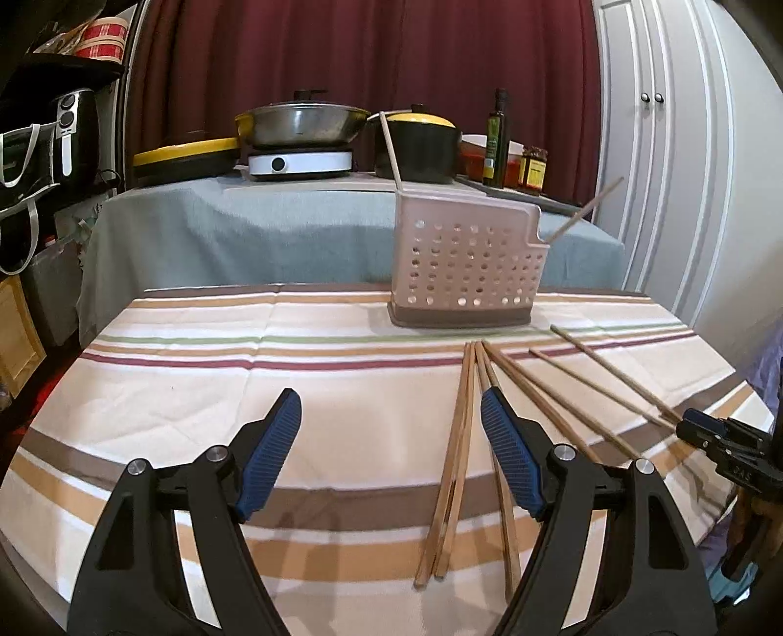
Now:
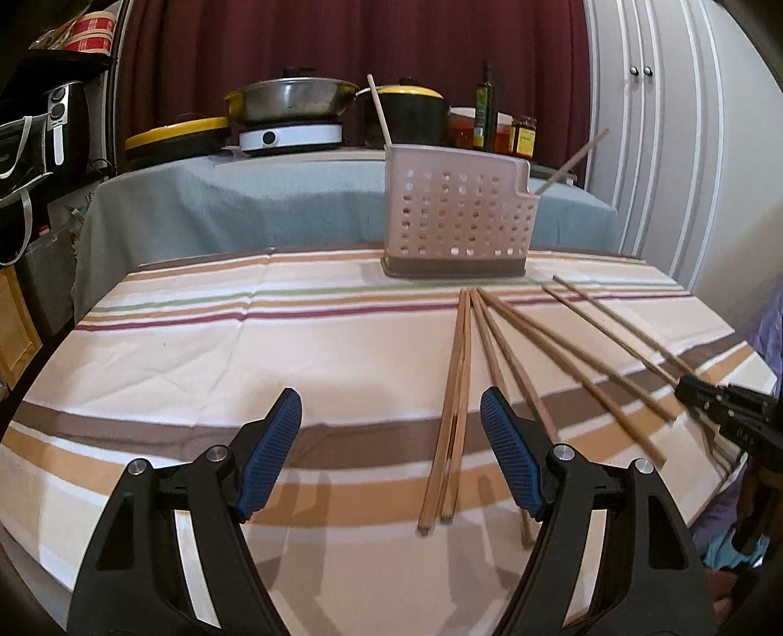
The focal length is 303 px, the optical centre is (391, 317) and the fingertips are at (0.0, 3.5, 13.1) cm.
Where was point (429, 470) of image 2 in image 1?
[427, 533]
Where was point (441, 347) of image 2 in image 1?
[444, 408]
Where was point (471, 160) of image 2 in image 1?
[482, 210]
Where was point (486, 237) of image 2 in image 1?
[493, 287]
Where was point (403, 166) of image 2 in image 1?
[414, 216]
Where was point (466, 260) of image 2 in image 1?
[472, 310]
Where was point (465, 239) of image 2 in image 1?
[473, 290]
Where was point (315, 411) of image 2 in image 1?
[323, 473]
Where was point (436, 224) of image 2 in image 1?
[445, 276]
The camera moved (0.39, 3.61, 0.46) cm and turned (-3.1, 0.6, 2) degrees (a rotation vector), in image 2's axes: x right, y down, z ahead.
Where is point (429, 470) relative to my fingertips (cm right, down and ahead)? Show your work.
Same point in image 1: (427, 533)
Lens distortion: too large to triangulate
Depth by eye ≈ 14.3 cm
Right of the camera ≈ 2.0 cm
Down from the camera ≈ 8.1 cm
Offset = (right, down, depth) - fingertips = (2.0, 8.1, 14.3) - (0.0, 3.5, 13.1) = (2.0, 4.6, 1.2) cm
Would the fingertips close on that exact spot? no
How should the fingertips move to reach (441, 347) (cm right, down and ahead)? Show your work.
Same point in image 1: (444, 408)
Lens distortion: too large to triangulate
Depth by eye ≈ 23.4 cm
Right of the camera = (x - centre x) * depth / focal length = (441 - 391) * 23.4 / 303 = 3.9 cm
Down from the camera = (y - centre y) * depth / focal length = (347 - 317) * 23.4 / 303 = 2.3 cm
Offset = (right, down, depth) - fingertips = (3.9, 2.3, 23.4) - (0.0, 3.5, 13.1) = (3.9, -1.2, 10.3) cm
Would the fingertips close on that exact spot? no
